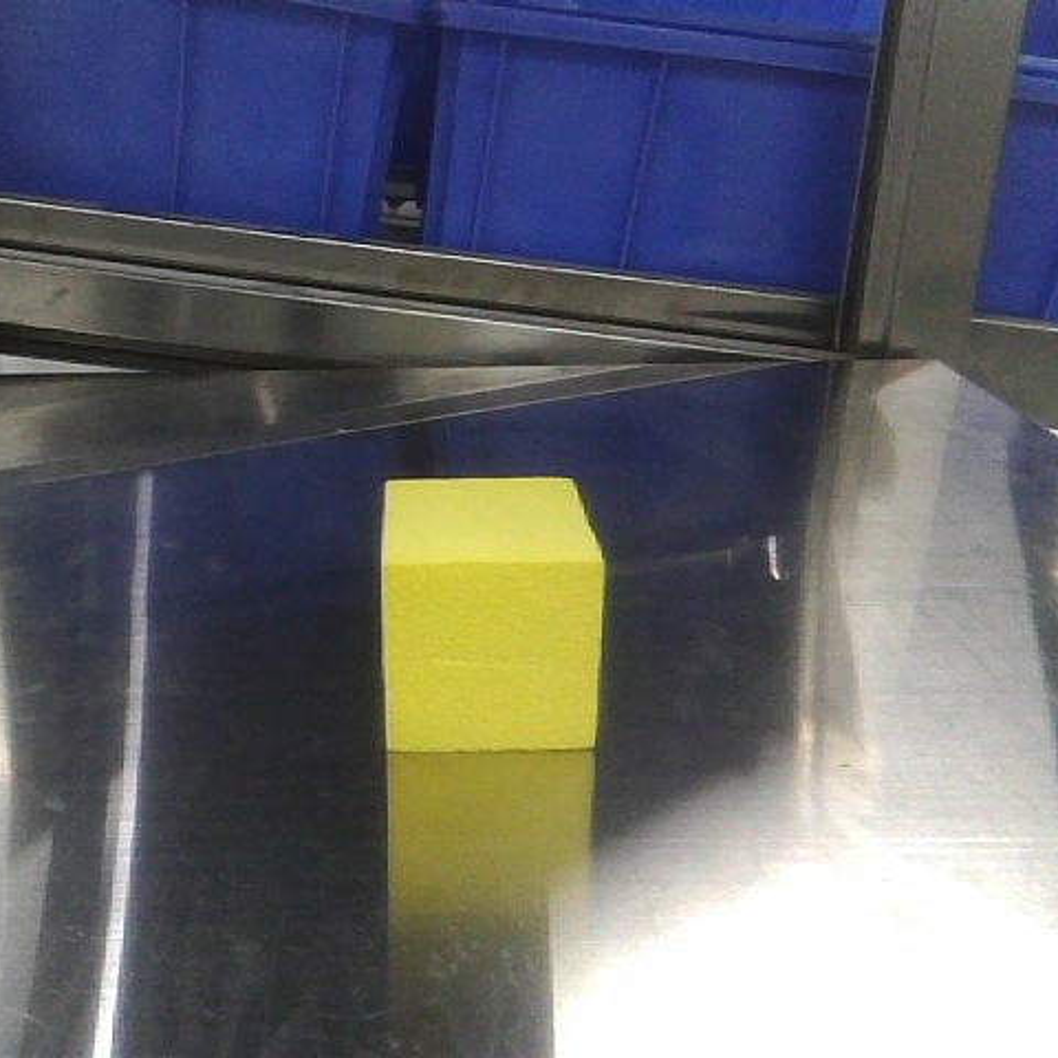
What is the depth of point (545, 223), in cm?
72.2
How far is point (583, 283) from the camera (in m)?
0.703
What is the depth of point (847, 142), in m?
0.692
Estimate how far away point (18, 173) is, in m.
0.733
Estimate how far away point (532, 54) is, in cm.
67.6
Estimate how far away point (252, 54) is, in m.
0.702
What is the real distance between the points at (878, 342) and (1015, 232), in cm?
15.1
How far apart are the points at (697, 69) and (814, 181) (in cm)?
10.8
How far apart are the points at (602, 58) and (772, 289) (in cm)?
18.8
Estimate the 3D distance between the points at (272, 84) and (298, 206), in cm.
7.8
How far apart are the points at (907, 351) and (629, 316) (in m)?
0.169
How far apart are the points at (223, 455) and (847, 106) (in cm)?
46.4
